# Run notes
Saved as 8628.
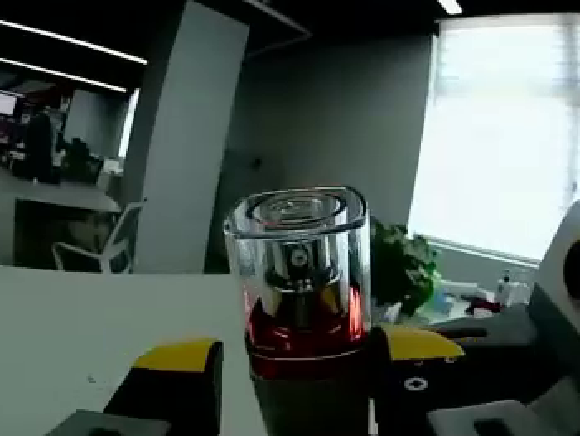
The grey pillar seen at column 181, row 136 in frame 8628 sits three hundred one centimetres from the camera.
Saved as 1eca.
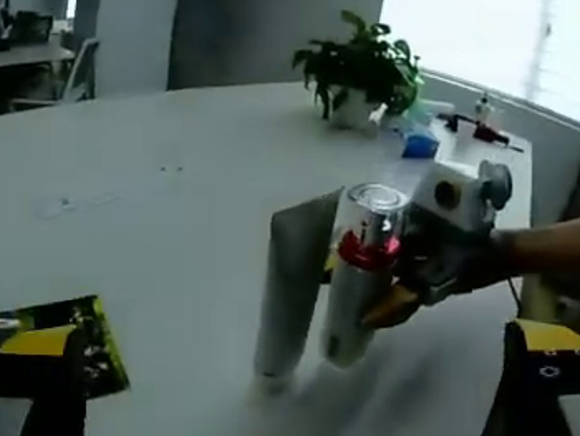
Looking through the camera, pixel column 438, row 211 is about thirty centimetres away.
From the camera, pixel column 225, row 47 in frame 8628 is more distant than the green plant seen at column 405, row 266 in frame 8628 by two hundred three centimetres.
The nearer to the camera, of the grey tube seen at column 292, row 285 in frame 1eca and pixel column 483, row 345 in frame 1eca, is the grey tube seen at column 292, row 285 in frame 1eca.
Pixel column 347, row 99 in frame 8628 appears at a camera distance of three hundred eighteen centimetres.
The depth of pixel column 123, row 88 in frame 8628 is four hundred ninety centimetres.
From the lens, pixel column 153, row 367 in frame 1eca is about twenty-eight centimetres away.
